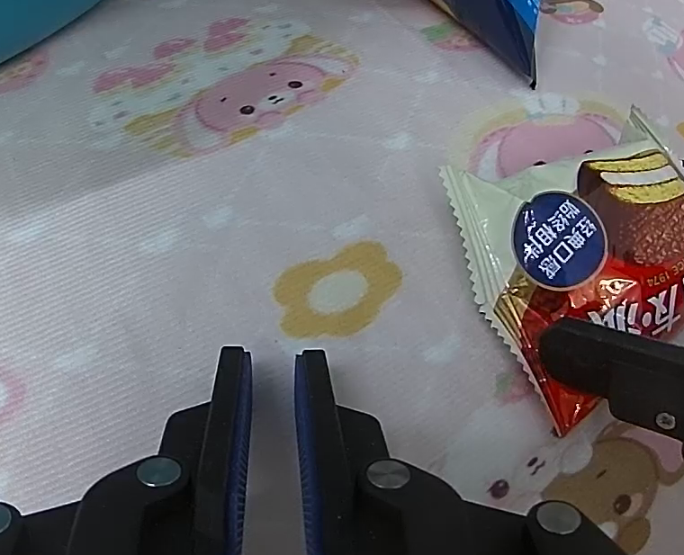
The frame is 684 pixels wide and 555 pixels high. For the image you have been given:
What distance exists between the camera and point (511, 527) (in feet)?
0.255

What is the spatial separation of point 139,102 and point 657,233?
0.549 feet

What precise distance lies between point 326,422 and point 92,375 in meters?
0.063

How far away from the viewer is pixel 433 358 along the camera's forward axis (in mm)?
142

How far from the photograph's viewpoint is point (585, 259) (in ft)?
0.450

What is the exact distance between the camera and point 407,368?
13.9 centimetres

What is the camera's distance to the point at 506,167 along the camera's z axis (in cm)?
18.1

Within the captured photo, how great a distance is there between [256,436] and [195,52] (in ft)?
0.450

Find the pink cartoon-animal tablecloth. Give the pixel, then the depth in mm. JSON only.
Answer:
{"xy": [58, 265], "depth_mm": 135}

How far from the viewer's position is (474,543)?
0.244ft

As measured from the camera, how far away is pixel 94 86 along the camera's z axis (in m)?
0.168

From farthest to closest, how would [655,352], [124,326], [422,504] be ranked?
1. [124,326]
2. [655,352]
3. [422,504]

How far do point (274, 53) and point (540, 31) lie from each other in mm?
131

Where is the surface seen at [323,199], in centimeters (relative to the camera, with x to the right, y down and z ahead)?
(-0.5, -2.3, 16.1)

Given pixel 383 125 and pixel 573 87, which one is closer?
pixel 383 125

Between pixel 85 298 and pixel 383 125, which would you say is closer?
pixel 85 298

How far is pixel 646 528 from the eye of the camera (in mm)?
126

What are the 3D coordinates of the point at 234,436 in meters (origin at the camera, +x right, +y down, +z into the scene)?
(-0.018, 0.028, 0.092)
